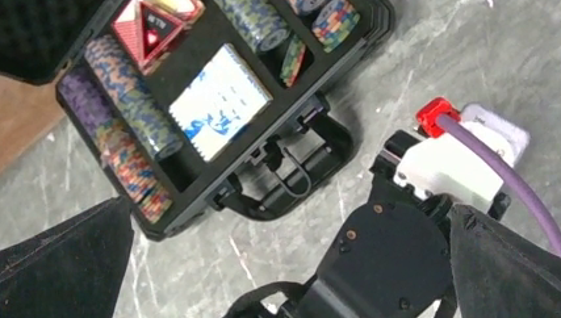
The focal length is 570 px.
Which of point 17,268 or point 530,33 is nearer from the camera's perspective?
point 17,268

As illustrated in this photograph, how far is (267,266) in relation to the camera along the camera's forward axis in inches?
23.20

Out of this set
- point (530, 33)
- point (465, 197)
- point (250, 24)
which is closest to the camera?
point (465, 197)

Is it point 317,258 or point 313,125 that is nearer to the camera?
point 313,125

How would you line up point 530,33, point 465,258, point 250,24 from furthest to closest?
point 250,24 → point 530,33 → point 465,258

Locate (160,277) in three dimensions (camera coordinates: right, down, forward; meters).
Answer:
(-0.136, 0.136, 0.665)

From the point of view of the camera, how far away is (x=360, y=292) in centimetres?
25.9

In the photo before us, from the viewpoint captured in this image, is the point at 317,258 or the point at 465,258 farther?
the point at 317,258

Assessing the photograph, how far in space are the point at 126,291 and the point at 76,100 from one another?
24.3 cm

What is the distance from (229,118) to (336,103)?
0.327 ft

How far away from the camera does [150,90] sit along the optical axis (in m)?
0.56

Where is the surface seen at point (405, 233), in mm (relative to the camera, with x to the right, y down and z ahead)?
(59, 35, 268)

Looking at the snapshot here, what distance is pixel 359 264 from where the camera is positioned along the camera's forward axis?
0.26 metres

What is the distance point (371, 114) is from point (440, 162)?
0.20 m

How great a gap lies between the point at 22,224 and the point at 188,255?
27.2 centimetres

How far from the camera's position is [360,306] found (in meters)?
0.26

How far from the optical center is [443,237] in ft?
0.88

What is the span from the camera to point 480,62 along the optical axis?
1.492 ft

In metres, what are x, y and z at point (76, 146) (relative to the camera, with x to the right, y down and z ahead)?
(-0.246, -0.015, 0.700)

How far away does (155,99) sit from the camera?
55.9 cm

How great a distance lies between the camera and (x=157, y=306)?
0.68 meters

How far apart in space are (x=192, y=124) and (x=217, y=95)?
0.04 meters

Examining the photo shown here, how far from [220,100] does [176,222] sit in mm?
143
